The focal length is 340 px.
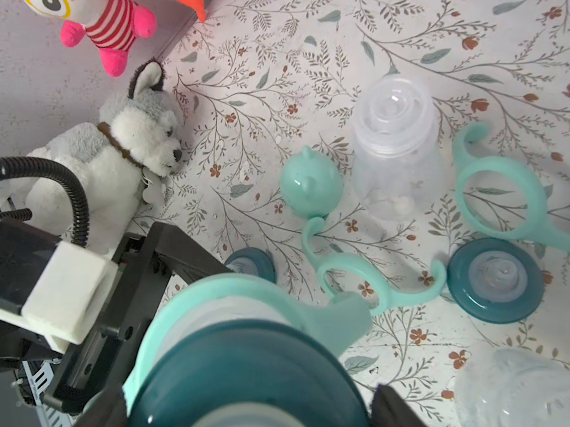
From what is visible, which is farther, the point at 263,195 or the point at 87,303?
the point at 263,195

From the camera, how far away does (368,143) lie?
248 mm

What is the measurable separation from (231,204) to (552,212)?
0.32 m

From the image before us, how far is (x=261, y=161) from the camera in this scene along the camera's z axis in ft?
1.41

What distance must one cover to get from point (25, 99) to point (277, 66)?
0.43 metres

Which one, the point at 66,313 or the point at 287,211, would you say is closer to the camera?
the point at 66,313

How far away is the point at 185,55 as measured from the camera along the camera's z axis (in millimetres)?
538

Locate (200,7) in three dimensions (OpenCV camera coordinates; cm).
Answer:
(-13.6, -30.4, 52.0)

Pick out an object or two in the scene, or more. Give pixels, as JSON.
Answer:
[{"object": "ribbed black hose", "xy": [83, 209]}]

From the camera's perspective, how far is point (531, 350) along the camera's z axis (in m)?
0.29

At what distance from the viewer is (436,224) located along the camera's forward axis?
13.58 inches

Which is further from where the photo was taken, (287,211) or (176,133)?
(176,133)

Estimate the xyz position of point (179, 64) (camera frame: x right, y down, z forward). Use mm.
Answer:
(-176, -229, 537)

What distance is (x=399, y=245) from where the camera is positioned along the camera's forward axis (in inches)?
13.74

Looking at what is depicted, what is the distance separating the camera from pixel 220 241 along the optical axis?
412 millimetres

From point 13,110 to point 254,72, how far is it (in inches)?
16.28

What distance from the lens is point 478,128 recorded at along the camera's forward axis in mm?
345

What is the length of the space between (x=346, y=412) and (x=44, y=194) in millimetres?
410
